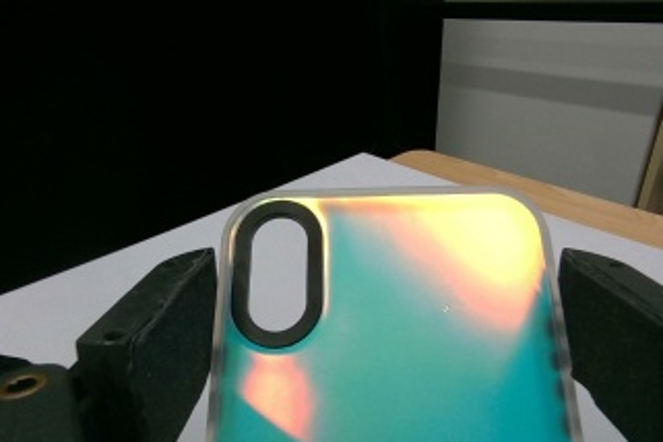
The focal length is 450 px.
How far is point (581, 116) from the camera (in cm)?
133.5
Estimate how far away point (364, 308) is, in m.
0.092
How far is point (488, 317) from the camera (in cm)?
9.1
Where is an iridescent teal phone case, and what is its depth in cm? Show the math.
Position in the image: (401, 397)
Edge pixels: (215, 341), (564, 341)
Size in pixels = 564 - 215 = 349 px
Actual size ≈ 7.0 cm
Distance from the camera = focal length · actual size / size in pixels = 450 · 7.0 / 349 = 9.0 cm
